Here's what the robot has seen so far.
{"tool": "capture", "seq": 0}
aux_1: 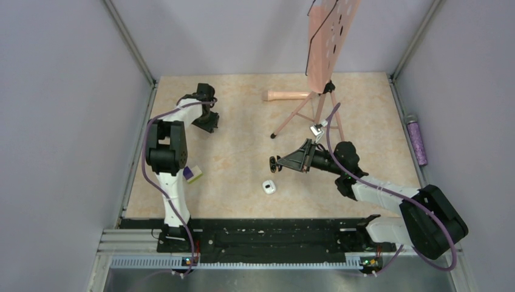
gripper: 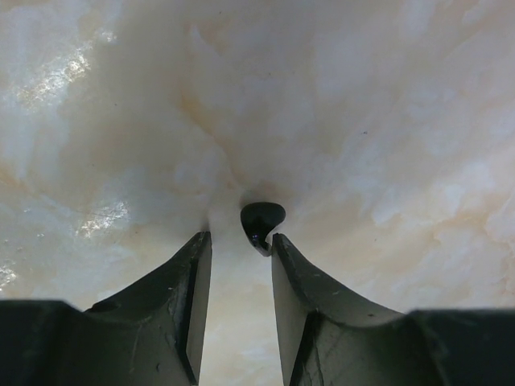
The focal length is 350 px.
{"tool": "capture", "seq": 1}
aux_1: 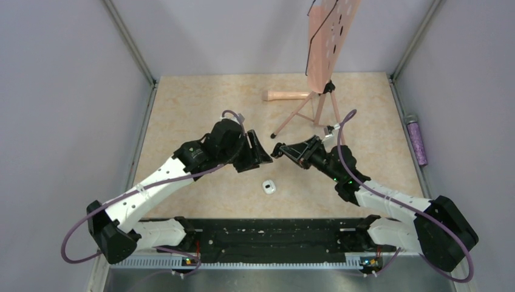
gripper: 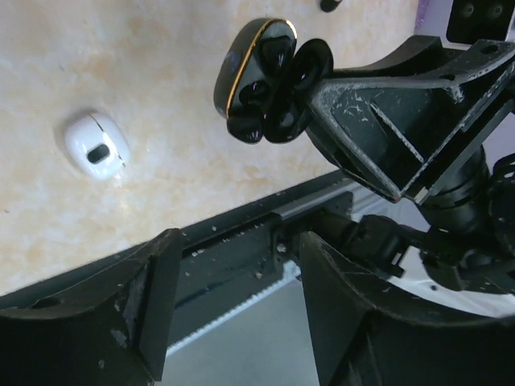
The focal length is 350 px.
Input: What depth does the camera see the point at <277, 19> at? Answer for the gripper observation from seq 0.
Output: Approx. 11.2 cm.
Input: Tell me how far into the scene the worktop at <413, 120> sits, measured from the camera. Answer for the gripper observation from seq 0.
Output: Approx. 14.7 cm.
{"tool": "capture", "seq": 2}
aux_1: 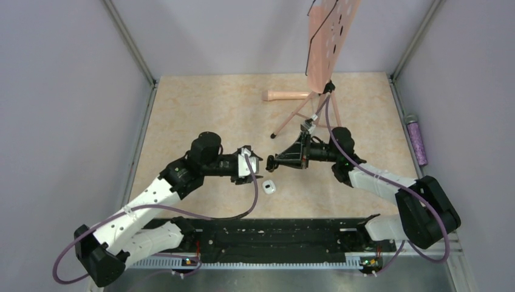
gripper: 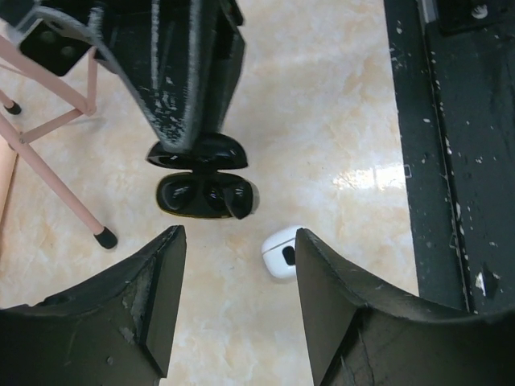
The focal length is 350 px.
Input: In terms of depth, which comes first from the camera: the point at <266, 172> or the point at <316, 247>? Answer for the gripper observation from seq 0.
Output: The point at <266, 172>.
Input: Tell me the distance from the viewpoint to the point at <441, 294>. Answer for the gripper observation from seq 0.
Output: Approx. 21.9 cm.
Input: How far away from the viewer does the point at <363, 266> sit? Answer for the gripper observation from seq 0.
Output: Approx. 18.7 cm.
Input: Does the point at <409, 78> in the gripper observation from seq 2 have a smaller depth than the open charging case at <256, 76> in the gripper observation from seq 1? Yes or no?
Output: No.
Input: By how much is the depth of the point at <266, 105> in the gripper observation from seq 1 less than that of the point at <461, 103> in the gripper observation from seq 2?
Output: 18.0 cm.
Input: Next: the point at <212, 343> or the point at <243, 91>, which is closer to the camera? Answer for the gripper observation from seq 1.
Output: The point at <243, 91>.
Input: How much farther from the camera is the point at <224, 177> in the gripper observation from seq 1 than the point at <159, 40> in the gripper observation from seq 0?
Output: 31.0 cm.
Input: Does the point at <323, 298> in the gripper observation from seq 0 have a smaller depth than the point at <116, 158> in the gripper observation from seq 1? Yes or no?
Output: Yes.
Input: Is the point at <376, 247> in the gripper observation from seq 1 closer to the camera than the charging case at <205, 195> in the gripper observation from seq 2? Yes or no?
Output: No.
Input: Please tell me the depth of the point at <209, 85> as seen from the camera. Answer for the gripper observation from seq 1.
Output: Approx. 36.1 cm.
